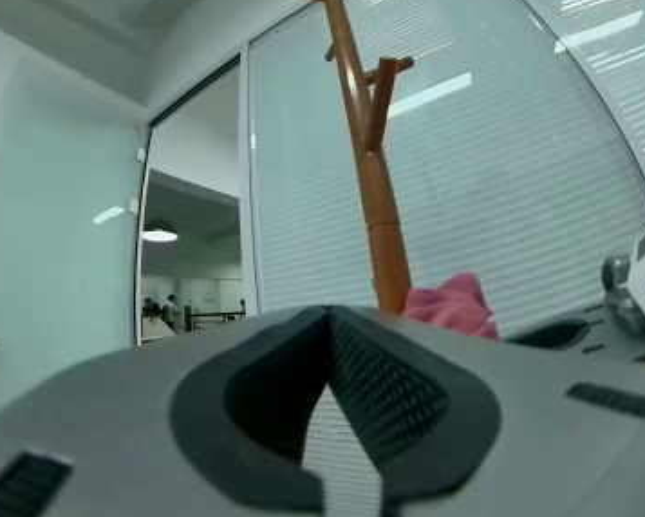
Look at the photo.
The estimated depth of the point at (250, 15) from the camera is 90.8 centimetres.
The distance from the camera to the point at (286, 225) is 79.5 centimetres.
From the camera, the point at (87, 82) is more distant than the point at (488, 223) by 40.9 centimetres.
Relative to the camera, the point at (369, 136) sits at a depth of 22.5 centimetres.
